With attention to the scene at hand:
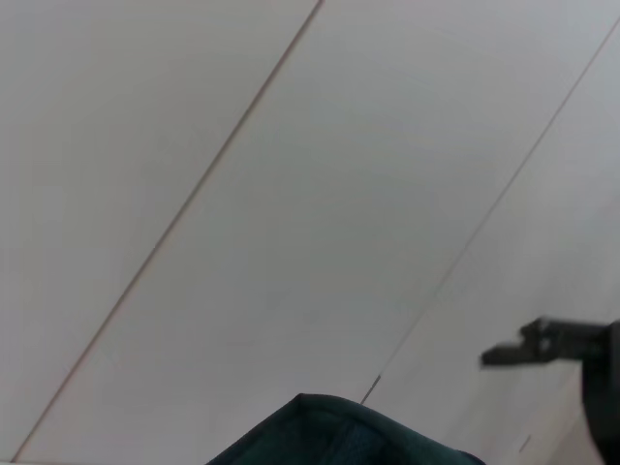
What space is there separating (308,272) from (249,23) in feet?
0.724

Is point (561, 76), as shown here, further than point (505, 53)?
Yes

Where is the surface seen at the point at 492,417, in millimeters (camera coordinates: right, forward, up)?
(325, 1025, -314)

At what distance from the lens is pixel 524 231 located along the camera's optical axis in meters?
0.763

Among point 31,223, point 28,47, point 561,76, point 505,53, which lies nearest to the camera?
point 28,47

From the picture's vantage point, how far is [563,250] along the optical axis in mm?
886

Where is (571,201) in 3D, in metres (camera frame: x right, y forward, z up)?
(0.368, 0.820, 0.047)

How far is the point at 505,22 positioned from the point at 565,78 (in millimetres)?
162

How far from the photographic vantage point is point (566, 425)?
1.464m

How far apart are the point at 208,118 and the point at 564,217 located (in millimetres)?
630

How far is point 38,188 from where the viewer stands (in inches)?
12.49

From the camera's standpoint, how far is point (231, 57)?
0.358 meters

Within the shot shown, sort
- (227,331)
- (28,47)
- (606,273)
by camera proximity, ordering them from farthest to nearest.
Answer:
1. (606,273)
2. (227,331)
3. (28,47)

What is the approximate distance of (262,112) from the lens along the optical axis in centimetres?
39.3

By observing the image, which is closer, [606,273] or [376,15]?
[376,15]

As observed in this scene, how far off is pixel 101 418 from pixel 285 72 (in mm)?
274

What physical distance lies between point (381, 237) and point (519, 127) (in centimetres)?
21.2

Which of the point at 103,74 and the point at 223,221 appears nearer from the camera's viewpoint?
the point at 103,74

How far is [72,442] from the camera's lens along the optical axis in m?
0.415

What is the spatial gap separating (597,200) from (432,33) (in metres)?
0.543

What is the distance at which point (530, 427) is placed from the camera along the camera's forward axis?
123.2cm

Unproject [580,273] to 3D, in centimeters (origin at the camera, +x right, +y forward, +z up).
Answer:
(46.0, 99.0, -6.4)

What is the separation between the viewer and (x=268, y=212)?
1.440ft
